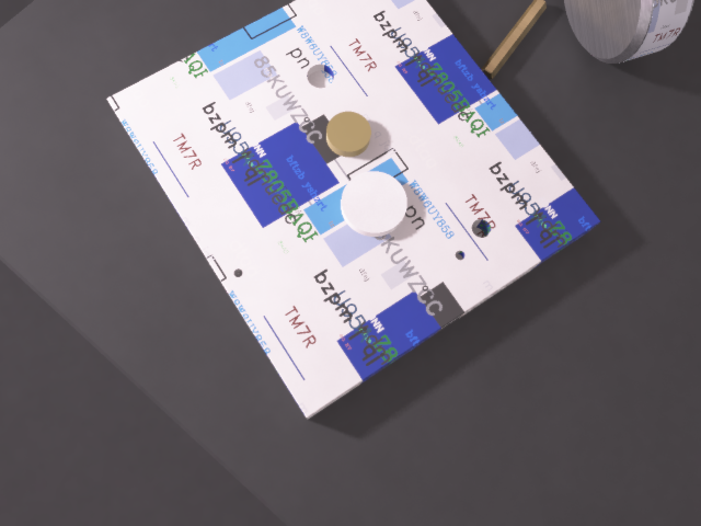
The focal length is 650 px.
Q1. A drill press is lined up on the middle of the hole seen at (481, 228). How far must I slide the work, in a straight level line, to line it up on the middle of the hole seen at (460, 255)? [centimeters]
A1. Around 2.1 cm

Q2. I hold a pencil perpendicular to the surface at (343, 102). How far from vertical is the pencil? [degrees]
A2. Around 0°

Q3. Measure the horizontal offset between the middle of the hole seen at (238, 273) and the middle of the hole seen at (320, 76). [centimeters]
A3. Around 13.0 cm

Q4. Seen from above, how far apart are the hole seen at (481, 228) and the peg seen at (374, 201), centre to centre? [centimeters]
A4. Around 6.2 cm

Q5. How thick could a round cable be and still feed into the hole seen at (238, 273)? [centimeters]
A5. Around 0.5 cm

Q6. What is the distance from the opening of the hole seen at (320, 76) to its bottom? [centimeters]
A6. Around 0.7 cm

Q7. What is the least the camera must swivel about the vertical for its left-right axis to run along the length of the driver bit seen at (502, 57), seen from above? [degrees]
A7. Around 54°

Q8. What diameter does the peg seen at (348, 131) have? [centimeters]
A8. Around 2.6 cm

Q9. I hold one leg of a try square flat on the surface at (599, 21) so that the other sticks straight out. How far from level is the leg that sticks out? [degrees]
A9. Around 0°

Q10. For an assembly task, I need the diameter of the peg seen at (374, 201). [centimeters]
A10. Around 3.7 cm

